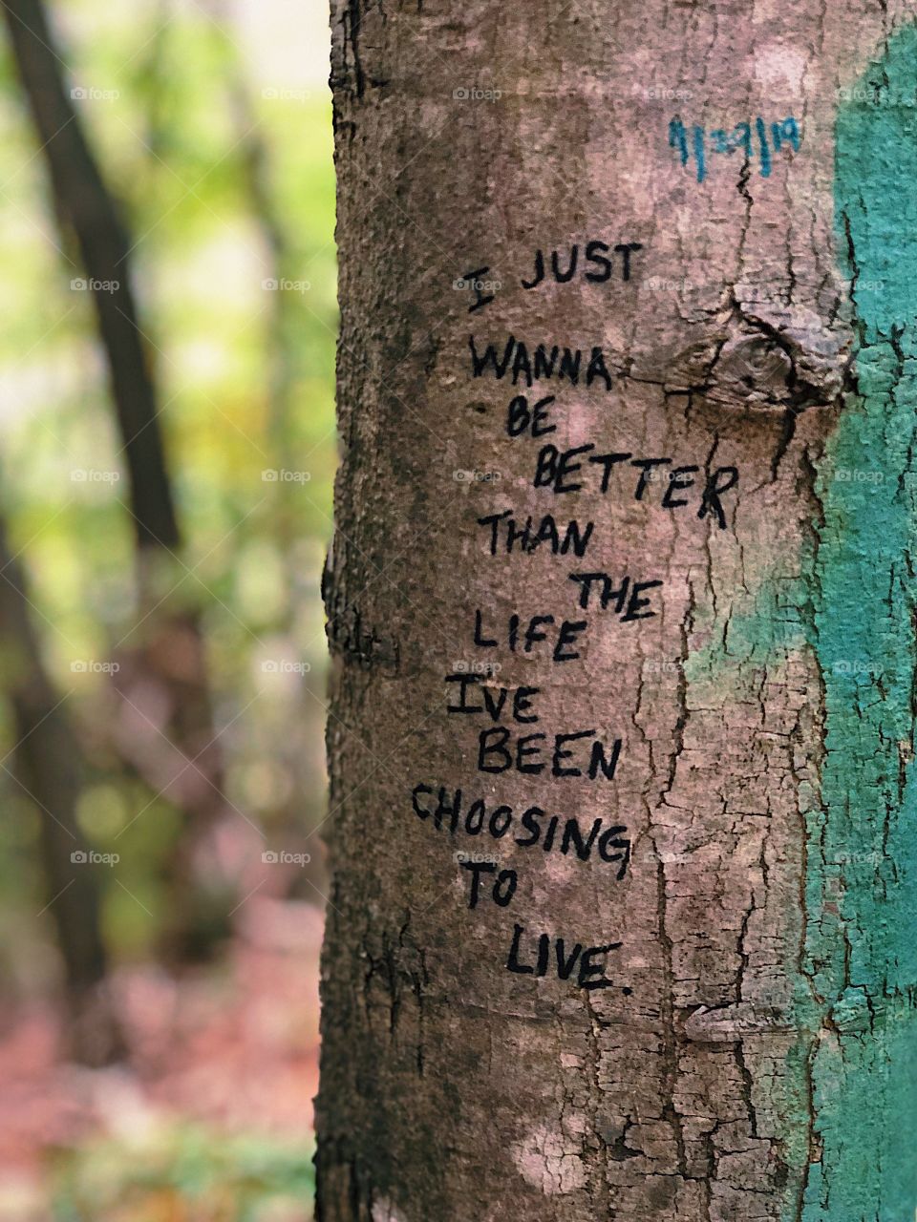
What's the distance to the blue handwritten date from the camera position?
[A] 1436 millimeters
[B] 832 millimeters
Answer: B
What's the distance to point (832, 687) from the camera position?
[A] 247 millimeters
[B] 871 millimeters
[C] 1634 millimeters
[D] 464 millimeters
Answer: B
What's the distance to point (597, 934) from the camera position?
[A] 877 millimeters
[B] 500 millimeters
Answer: A
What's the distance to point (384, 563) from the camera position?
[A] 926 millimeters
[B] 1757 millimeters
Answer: A
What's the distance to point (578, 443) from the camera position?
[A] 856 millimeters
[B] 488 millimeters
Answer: A
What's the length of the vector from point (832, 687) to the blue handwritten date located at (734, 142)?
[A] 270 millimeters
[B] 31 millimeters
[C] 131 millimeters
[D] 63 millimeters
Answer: A
